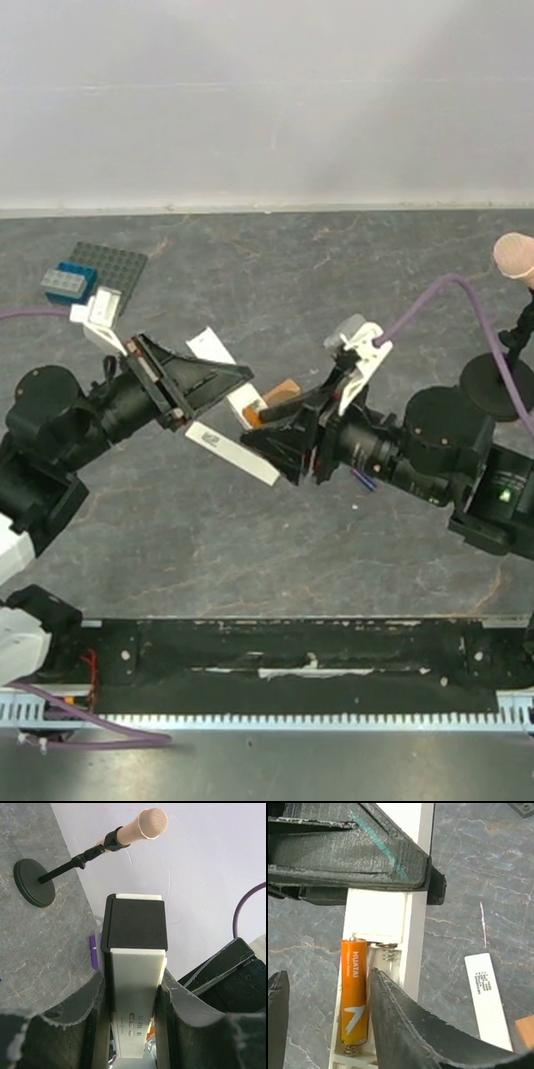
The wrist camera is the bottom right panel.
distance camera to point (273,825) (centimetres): 15.5
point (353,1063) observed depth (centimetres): 14.6
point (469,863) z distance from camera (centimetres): 55.6
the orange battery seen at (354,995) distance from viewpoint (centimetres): 14.7
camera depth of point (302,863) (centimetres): 15.6
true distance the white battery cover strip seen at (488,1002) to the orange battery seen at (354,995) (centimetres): 31.1
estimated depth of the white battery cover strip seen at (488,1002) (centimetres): 43.3
